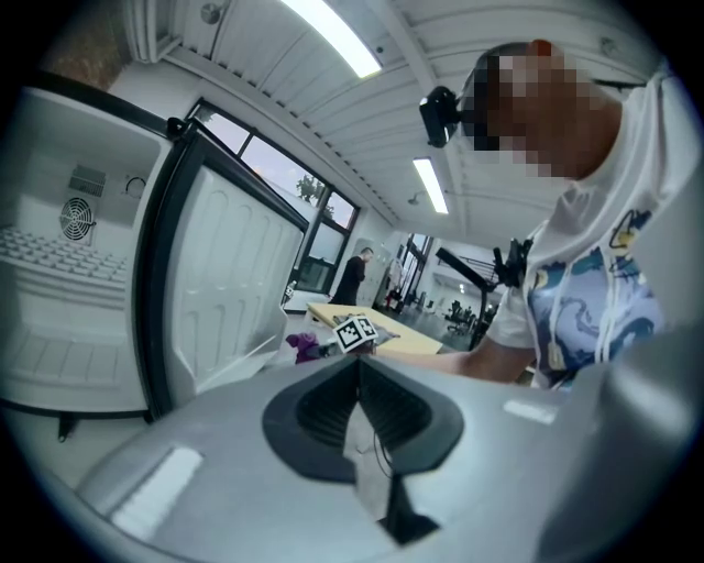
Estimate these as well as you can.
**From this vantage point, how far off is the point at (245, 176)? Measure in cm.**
About 15.8 cm

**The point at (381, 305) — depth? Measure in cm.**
About 399.4 cm

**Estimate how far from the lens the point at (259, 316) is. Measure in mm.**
About 258 mm

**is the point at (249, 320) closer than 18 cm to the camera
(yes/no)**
No

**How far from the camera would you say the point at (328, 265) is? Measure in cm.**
About 327.2 cm

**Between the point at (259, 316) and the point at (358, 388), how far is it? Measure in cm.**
About 22.8 cm

